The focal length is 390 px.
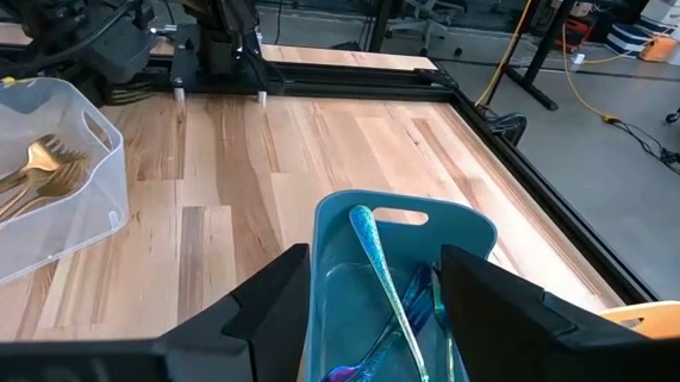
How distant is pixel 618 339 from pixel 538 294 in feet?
0.061

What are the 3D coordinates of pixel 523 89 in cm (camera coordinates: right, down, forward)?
(146.2, -80.7, 305.4)

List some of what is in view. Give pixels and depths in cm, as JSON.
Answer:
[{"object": "blue bin", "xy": [467, 235], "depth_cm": 31.4}]

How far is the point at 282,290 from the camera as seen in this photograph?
0.075 meters

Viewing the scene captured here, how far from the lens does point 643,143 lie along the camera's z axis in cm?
272.8

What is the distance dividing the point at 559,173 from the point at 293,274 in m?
2.485

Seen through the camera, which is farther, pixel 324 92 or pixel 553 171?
pixel 553 171

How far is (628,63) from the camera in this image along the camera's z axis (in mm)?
4193

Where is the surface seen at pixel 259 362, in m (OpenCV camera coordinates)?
(-0.013, 0.027, 0.061)

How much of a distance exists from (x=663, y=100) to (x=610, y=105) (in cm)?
83.0

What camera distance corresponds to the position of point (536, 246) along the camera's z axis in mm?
412

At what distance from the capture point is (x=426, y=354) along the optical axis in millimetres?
292

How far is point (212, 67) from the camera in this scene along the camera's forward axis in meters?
0.506

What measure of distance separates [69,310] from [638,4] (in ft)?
19.376

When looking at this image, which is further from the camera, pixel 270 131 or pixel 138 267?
pixel 270 131

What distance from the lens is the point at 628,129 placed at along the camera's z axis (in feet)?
9.374

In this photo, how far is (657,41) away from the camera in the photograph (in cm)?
416.1
